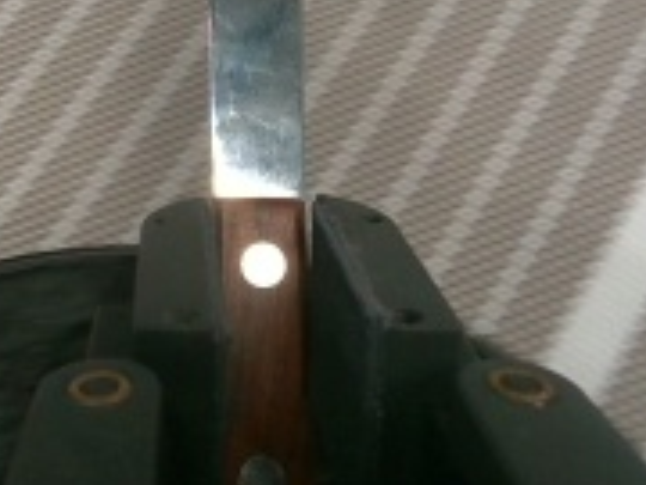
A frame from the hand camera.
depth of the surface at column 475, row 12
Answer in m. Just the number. 0.166
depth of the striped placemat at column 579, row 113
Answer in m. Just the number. 0.163
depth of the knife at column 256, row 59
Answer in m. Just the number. 0.098
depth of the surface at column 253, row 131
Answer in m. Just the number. 0.096
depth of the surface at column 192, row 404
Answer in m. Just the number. 0.073
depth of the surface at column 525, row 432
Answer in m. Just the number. 0.066
